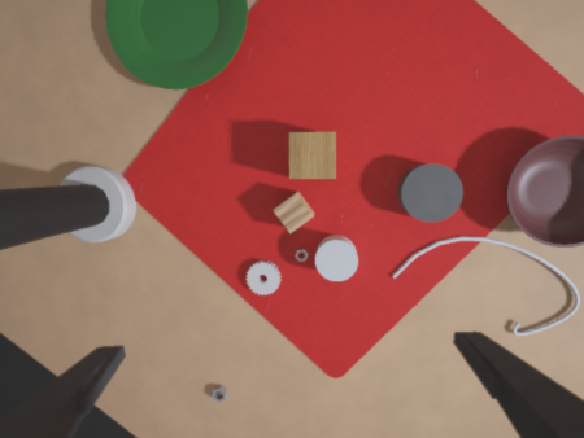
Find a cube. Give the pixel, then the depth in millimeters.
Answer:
(312,154), 351 millimeters

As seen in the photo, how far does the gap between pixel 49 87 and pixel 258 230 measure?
306mm

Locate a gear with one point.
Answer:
(267, 272)

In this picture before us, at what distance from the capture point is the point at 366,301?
0.411 m

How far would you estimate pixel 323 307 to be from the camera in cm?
41.7

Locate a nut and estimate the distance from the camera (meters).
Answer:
[217,395], 0.445 meters

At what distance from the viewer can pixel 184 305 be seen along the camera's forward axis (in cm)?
43.9

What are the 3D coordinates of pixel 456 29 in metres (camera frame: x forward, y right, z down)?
(0.363, 0.169, -0.195)

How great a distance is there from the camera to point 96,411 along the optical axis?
4.929 ft

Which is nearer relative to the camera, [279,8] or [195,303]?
[279,8]

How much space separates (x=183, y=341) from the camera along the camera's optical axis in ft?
1.460

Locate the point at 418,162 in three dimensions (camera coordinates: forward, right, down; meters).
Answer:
(0.384, 0.136, -0.061)

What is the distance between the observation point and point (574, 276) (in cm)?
38.4

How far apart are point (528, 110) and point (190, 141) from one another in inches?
14.34

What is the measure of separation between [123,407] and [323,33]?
51.8 cm

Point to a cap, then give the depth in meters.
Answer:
(336, 258), 0.378 meters

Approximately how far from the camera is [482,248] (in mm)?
391

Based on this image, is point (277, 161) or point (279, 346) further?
point (279, 346)

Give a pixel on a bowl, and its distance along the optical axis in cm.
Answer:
(566,191), 36.8 cm

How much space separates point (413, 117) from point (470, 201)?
10.9 centimetres

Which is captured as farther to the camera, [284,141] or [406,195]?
[284,141]

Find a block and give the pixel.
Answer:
[293, 211]

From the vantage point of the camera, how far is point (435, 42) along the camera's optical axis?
0.367 m
